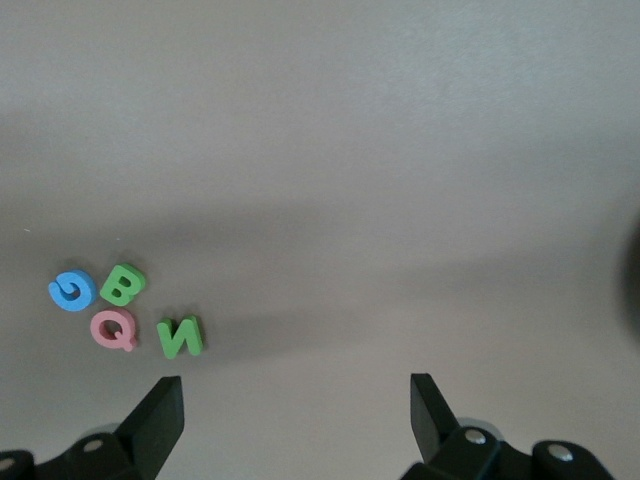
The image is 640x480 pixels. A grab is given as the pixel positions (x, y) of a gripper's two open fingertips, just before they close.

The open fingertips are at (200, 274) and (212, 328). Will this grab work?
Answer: No

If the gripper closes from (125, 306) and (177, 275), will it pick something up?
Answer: No

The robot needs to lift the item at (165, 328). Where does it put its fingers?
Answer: [[150, 339], [213, 331]]

